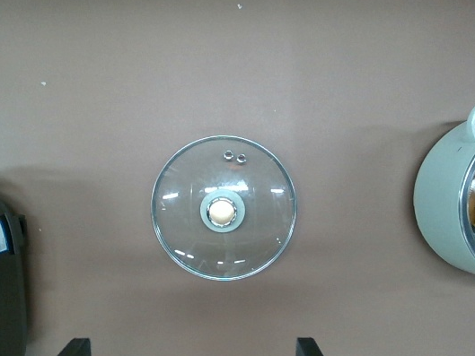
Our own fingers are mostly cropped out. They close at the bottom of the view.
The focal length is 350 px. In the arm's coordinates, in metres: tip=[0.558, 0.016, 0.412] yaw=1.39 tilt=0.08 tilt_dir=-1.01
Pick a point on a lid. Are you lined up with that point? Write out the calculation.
Lid: at (224, 208)
Spot straight below the gripper: (223, 222)
Gap right in the picture ≈ 0.001 m
Gap up in the picture ≈ 0.022 m
Picture right, in the arm's axes = (cos(yaw), sin(yaw)) = (cos(1.39), sin(1.39)) = (0.180, 0.984)
Picture up, in the arm's axes = (-sin(yaw), cos(yaw)) = (-0.984, 0.180)
Move = gap right · picture right + gap up · picture up = 0.001 · (0.180, 0.984) + 0.022 · (-0.984, 0.180) = (-0.021, 0.005) m
Goal = tip + move = (0.558, 0.016) + (-0.021, 0.005) = (0.537, 0.021) m
Length of the move = √((-0.021)² + 0.005²) = 0.022 m
Lined up (within 0.02 m)? 0.022 ≥ 0.02, so no
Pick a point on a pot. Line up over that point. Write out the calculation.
Pot: at (453, 206)
Spot straight below the gripper: (223, 222)
Gap right in the picture ≈ 0.300 m
Gap up in the picture ≈ 0.025 m
Picture right, in the arm's axes = (cos(yaw), sin(yaw)) = (cos(1.39), sin(1.39)) = (0.180, 0.984)
Picture up, in the arm's axes = (-sin(yaw), cos(yaw)) = (-0.984, 0.180)
Move = gap right · picture right + gap up · picture up = 0.300 · (0.180, 0.984) + 0.025 · (-0.984, 0.180) = (0.029, 0.300) m
Goal = tip + move = (0.558, 0.016) + (0.029, 0.300) = (0.587, 0.316) m
Length of the move = √(0.029² + 0.300²) = 0.301 m
Already lined up (within 0.02 m)? 0.301 ≥ 0.02, so no
